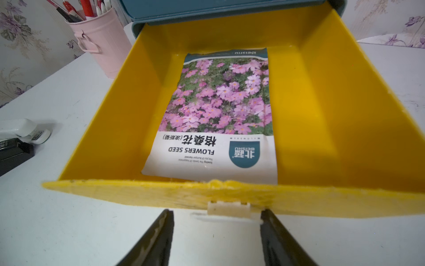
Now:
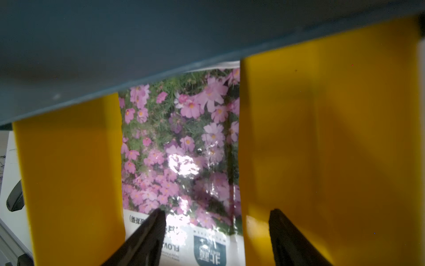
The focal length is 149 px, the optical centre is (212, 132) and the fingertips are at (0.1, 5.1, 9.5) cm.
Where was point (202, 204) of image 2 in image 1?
[240, 119]
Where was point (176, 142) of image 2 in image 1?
[225, 84]
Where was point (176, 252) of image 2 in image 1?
[211, 155]
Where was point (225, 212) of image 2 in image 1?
[259, 119]
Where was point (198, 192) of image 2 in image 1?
[238, 112]
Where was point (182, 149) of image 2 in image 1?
[230, 88]
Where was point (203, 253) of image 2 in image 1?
[239, 152]
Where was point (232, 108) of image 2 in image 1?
[264, 73]
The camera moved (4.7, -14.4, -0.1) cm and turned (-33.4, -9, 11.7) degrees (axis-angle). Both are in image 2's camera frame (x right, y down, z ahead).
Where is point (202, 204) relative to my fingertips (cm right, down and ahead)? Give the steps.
In image 1: (240, 119)
Lens distortion: small
Without the rotation = (240, 119) rotated by (33.4, 9, -11.7) degrees = (262, -1)
Disparity in y = -1 − 204 = -205 px
Pixels from centre = -1 − 132 = -133 px
Depth = (focal length × move down − pixels from centre × move ahead) ÷ disparity = (149 × (-14.4) − (-133) × (-0.1)) ÷ (-205) = (-2145.6 − 13.3) ÷ (-205) = -2158.9 ÷ (-205) = 10.5 cm
Right of the camera ≈ -0.8 cm
Down from the camera ≈ 4.7 cm
Offset = (right, down, depth) − fingertips = (-0.8, 4.7, 10.5) − (0.1, 5.1, 9.5) = (-0.9, -0.4, 1.0) cm
If I closed now, would that point be between the fingertips? maybe
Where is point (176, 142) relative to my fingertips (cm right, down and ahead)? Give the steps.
In image 1: (225, 84)
Lens distortion: small
Without the rotation = (225, 84) rotated by (33.4, 9, -11.7) degrees = (235, -64)
Disparity in y = -64 − 142 = -206 px
Pixels from centre = -64 − 132 = -196 px
Depth = (focal length × move down − pixels from centre × move ahead) ÷ disparity = (149 × (-14.4) − (-196) × (-0.1)) ÷ (-206) = (-2145.6 − 19.6) ÷ (-206) = -2165.2 ÷ (-206) = 10.5 cm
Right of the camera = (x − centre x) × depth ÷ focal length = (176 − 212) × 10.5 ÷ 149 = -2.5 cm
Down from the camera = (y − centre y) × depth ÷ focal length = (142 − 132) × 10.5 ÷ 149 = 0.7 cm
Offset = (right, down, depth) − fingertips = (-2.5, 0.7, 10.5) − (0.1, 5.1, 9.5) = (-2.6, -4.4, 1.0) cm
If I closed now, would that point be between the fingertips? no
